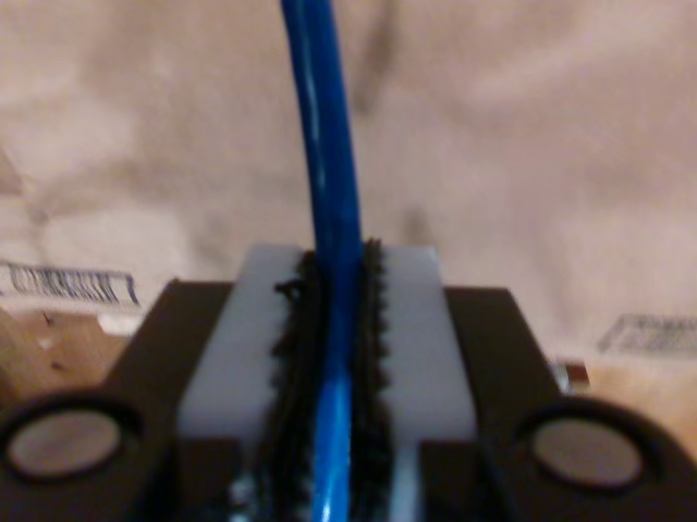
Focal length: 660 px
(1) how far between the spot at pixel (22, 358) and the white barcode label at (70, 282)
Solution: Approx. 1752 mm
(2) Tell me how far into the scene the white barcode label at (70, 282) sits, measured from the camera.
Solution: Approx. 364 mm
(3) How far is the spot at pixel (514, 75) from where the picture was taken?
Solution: Approx. 291 mm
